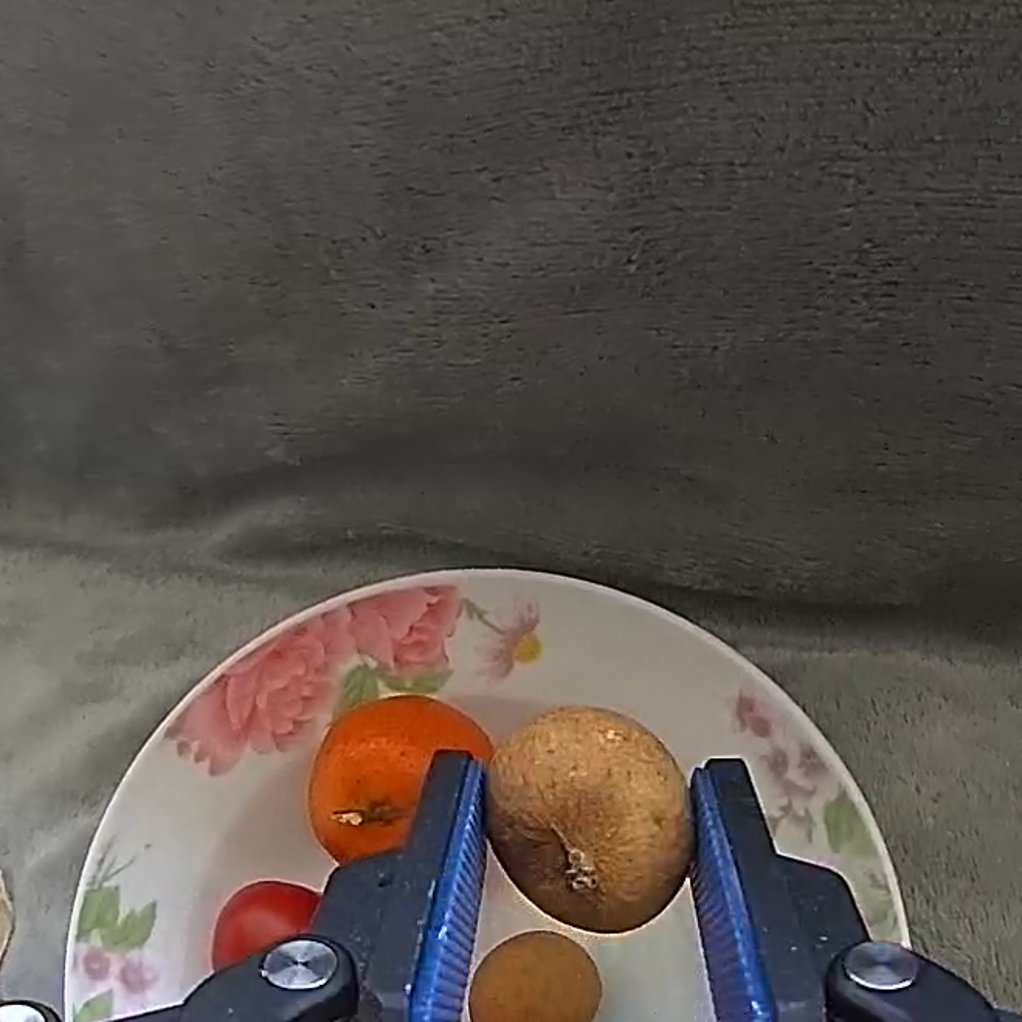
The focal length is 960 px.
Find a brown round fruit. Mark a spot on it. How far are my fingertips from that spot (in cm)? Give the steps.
Where the fingertips would meet: at (584, 804), depth ≈ 12.9 cm
Brown round fruit: at (583, 791), depth ≈ 11.1 cm
Ahead = object depth - fingertip depth = 11.1 - 12.9 = -1.8 cm
Right of the fingertips ≈ 0.0 cm
Down from the fingertips ≈ -0.7 cm
Straight-line distance = √(ahead² + right² + down²) = √((-1.8)² + 0.0² + (-0.7)²) = 1.9 cm
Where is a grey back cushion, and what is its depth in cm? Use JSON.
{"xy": [773, 84], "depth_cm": 11.7}
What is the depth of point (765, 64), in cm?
11.4
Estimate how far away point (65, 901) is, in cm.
22.4
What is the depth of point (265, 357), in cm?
20.7
